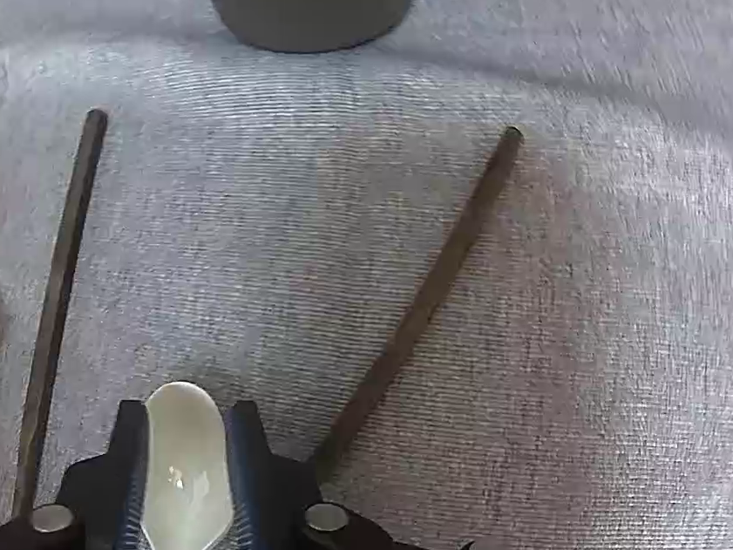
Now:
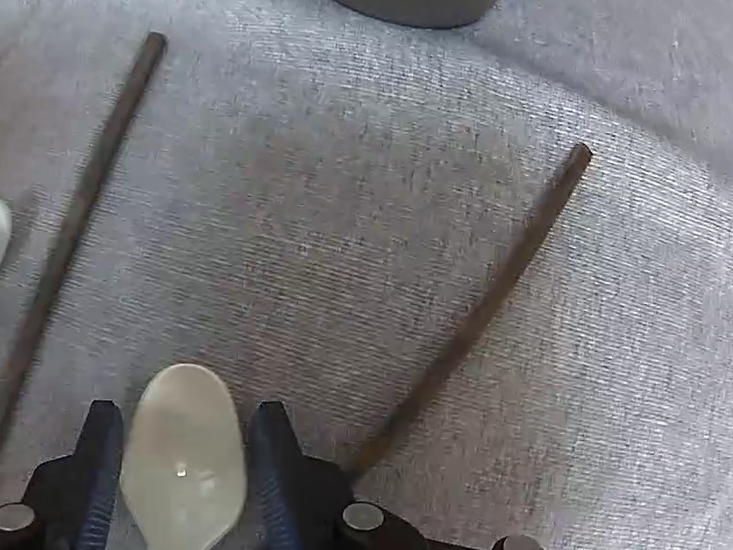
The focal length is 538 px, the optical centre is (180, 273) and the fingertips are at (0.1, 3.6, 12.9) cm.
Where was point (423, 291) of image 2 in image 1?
[354, 311]
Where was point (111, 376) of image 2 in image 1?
[88, 425]
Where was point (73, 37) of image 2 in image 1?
[32, 126]
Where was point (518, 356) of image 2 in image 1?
[462, 361]
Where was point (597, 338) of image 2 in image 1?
[552, 328]
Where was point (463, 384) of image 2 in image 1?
[403, 397]
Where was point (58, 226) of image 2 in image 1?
[41, 300]
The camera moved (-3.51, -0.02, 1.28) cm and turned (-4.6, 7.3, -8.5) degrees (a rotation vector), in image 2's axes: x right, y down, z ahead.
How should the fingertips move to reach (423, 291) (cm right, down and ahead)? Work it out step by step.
Match in image 1: (354, 311)
Lens distortion: too large to triangulate
Depth ≈ 12.7 cm
Right of the camera ≈ 6.2 cm
Down from the camera ≈ 0.4 cm
From the fingertips = (right, down, depth) - fingertips = (6.2, 0.4, 12.7) - (0.1, 3.6, 12.9) = (6.1, -3.2, -0.2) cm
Between the fingers? no
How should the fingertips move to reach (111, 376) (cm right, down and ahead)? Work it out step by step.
Match in image 1: (88, 425)
Lens distortion: small
With the camera's turn undone = (88, 425) rotated by (4.6, -7.3, 8.5) degrees = (-1, 363)
Disparity in x = -1 - 111 = -112 px
Pixels from centre = -1 - 180 = -181 px
Depth = (focal length · move right - pixels from centre · move ahead) / disparity = (538 · (-3.51) - (-181) · 1.28) / (-112) = (-1888.38 - (-231.68)) / (-112) = -1656.7 / (-112) = 14.8 cm
Right of the camera = (x - centre x) · depth / focal length = (111 - 180) · 14.8 / 538 = -1.9 cm
Down from the camera = (y - centre y) · depth / focal length = (376 - 273) · 14.8 / 538 = 2.8 cm
From the fingertips = (right, down, depth) - fingertips = (-1.9, 2.8, 14.8) - (0.1, 3.6, 12.9) = (-2.0, -0.8, 1.9) cm
Between the fingers? no
